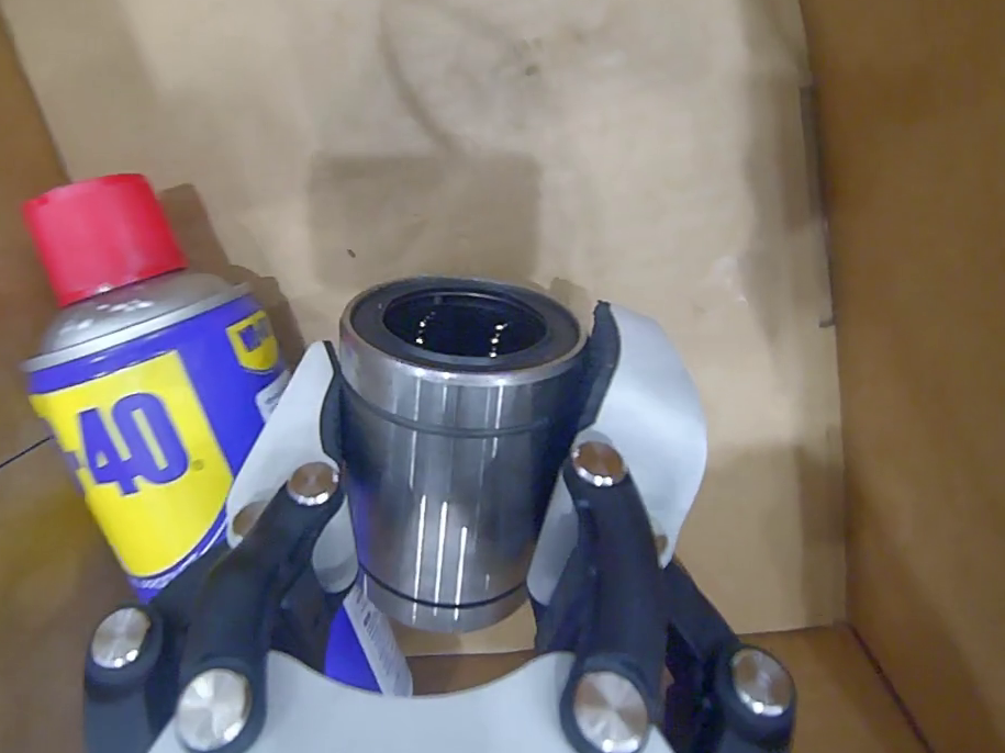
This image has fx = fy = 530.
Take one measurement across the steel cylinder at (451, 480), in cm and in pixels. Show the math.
Actual span ≈ 8.0 cm
Opposite edges: (443, 630), (464, 279)
Apparent span = sqrt((464 - 443)^2 + (630 - 279)^2) = 352 px
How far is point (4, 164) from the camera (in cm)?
15.0
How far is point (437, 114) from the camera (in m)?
0.143
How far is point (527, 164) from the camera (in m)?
0.144
